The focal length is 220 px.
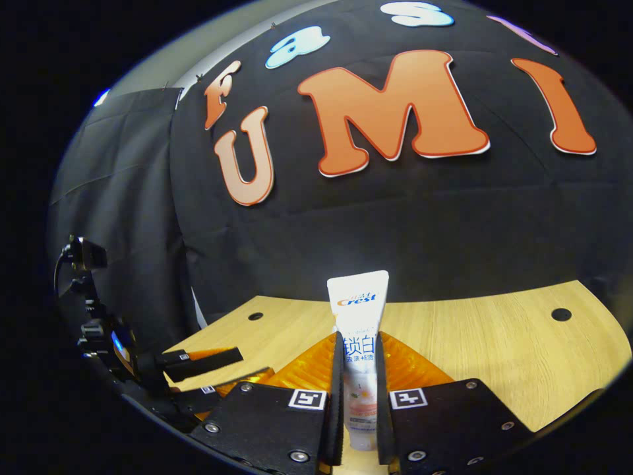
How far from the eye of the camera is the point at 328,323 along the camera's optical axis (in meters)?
0.461

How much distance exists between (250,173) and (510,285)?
0.722 metres

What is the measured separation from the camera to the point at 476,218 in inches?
11.95

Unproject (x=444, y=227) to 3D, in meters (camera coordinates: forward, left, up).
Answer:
(0.344, -0.238, 0.024)

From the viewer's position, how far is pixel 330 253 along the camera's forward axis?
19.74 inches

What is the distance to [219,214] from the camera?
2.196 ft

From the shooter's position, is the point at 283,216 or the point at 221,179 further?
the point at 221,179

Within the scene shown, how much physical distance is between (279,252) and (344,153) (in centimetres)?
34.4

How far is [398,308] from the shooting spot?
43.7cm

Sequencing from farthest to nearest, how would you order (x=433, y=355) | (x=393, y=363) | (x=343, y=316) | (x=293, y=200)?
(x=293, y=200)
(x=433, y=355)
(x=343, y=316)
(x=393, y=363)

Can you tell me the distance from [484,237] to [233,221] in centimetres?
67.6

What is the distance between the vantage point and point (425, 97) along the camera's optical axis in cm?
26.1

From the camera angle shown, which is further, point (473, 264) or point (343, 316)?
point (473, 264)

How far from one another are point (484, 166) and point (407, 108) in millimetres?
182

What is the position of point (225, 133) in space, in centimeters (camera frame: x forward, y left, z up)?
(55.5, 31.1, 37.2)

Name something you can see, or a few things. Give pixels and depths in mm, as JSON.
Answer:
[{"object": "wooden desk", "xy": [492, 342], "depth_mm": 216}, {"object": "white toothpaste tube", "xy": [357, 309], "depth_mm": 137}]

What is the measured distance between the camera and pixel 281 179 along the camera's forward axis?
498 millimetres

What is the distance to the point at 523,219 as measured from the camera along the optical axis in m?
0.246
